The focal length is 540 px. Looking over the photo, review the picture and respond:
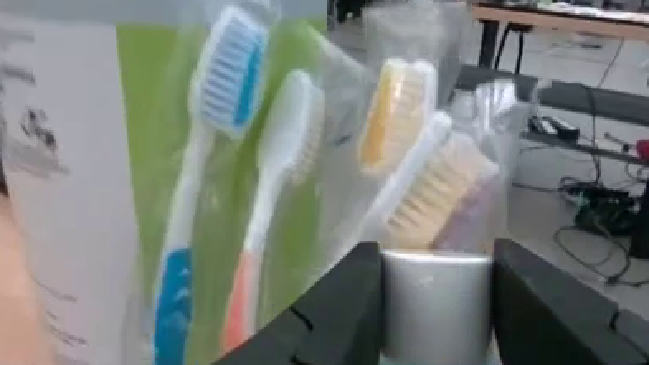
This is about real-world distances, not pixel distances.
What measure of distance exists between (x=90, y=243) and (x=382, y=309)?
0.102 meters

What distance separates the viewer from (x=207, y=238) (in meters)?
0.156

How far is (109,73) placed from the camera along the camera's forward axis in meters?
0.139

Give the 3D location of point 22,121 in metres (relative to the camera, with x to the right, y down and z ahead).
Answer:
(-0.081, -0.017, 0.152)

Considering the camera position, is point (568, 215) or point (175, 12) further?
point (568, 215)

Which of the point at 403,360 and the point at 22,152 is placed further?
the point at 22,152

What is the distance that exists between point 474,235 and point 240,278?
0.206ft

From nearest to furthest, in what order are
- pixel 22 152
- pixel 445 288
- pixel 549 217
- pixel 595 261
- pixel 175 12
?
pixel 445 288 → pixel 175 12 → pixel 22 152 → pixel 595 261 → pixel 549 217

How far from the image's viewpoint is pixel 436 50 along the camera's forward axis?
0.408 feet

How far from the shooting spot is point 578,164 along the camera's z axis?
2.763 m

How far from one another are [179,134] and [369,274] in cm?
8.1

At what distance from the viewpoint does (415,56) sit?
12.6cm

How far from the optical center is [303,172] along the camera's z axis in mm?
144

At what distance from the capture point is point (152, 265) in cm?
16.4

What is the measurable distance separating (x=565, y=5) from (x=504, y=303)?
269.6 centimetres

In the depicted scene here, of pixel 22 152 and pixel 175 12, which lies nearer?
pixel 175 12

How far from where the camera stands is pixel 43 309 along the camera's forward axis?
7.31 inches

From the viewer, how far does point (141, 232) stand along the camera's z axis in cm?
15.8

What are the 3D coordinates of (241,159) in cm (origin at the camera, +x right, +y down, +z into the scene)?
(-2.2, -0.6, 15.2)

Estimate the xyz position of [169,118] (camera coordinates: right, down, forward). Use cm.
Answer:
(-4.0, -1.7, 14.6)

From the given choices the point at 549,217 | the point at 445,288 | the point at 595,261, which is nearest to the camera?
the point at 445,288

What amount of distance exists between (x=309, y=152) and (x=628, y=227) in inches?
92.29

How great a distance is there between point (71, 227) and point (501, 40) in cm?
296.8
